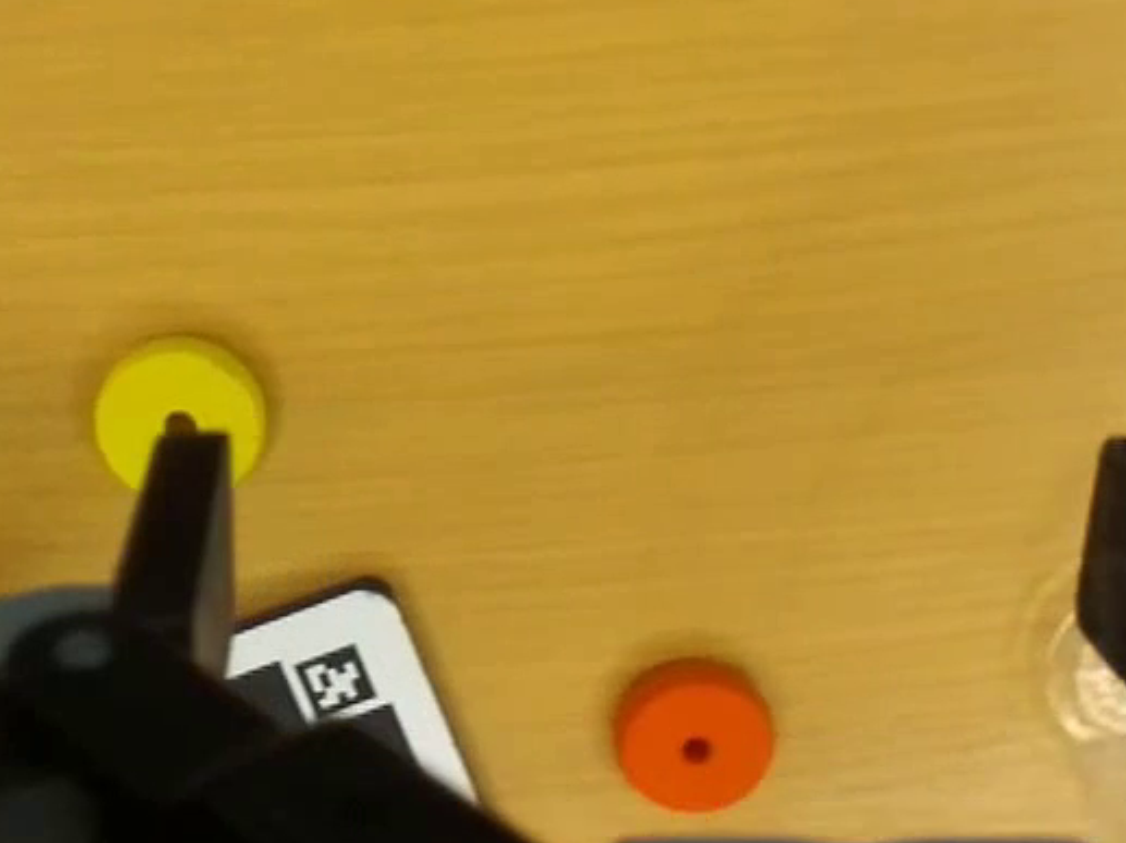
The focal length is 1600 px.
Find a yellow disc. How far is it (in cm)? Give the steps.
Position in the image: (188, 377)
Opposite edges: (95, 416), (265, 405)
Size in the image = sqrt((265 - 95)**2 + (416 - 405)**2) = 170 px
Physical size ~ 3.7 cm
Distance = focal length * physical size / size in the image = 1600 * 3.7 / 170 = 34.8 cm
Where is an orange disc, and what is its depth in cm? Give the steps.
Position in the image: (691, 711)
Opposite edges: (615, 736), (774, 736)
Size in the image = 774 - 615 = 159 px
Physical size ~ 3.6 cm
Distance = focal length * physical size / size in the image = 1600 * 3.6 / 159 = 36.2 cm
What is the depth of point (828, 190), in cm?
33.9
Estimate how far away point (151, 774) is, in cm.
9.8
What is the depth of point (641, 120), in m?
0.34
